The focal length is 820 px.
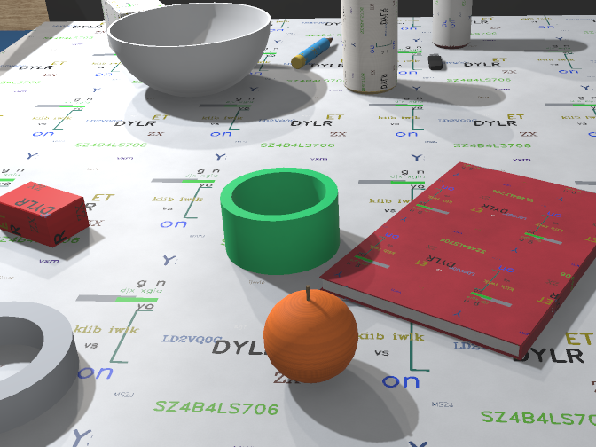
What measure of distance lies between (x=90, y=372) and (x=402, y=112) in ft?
1.660

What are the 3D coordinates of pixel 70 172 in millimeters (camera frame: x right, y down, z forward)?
(-227, -51, 826)

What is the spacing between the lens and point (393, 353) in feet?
1.781

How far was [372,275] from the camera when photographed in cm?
60.6

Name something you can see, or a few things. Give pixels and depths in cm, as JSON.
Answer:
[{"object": "marker", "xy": [310, 52], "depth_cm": 108.7}, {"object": "box", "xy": [41, 214], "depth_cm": 68.4}, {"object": "plug", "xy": [435, 62], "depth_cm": 104.6}, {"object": "bowl", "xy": [196, 60], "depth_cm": 92.5}]

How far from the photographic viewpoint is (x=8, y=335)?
575 mm

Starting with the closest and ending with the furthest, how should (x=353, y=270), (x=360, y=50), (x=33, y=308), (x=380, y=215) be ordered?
(x=33, y=308)
(x=353, y=270)
(x=380, y=215)
(x=360, y=50)

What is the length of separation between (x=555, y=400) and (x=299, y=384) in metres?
0.159

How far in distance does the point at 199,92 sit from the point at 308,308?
0.537 metres

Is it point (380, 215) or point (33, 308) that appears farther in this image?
point (380, 215)

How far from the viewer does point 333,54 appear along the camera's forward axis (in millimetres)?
1120

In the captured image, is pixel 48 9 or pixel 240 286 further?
pixel 48 9

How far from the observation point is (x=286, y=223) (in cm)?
61.5

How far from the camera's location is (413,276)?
1.973ft

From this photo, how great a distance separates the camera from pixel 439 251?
2.066 feet

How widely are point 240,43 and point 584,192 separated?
1.422 ft

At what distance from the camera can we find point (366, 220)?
2.312 ft

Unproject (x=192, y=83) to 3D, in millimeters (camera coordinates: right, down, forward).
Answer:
(-122, -162, 954)
